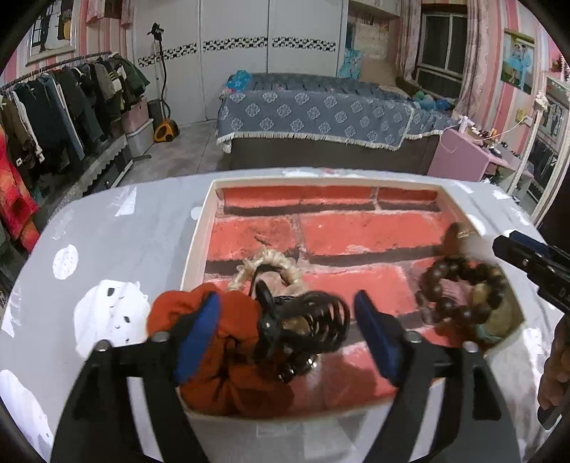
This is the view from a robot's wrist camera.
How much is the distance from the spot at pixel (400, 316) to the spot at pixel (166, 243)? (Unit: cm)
24.8 centimeters
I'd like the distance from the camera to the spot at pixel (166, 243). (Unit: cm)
21.7 centimeters
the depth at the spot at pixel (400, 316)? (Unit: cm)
16.6 centimeters
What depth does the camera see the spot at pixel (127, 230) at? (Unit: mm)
226 millimeters
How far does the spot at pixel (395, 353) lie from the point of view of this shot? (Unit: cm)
6.5 centimeters
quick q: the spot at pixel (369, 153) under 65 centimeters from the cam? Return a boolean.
false
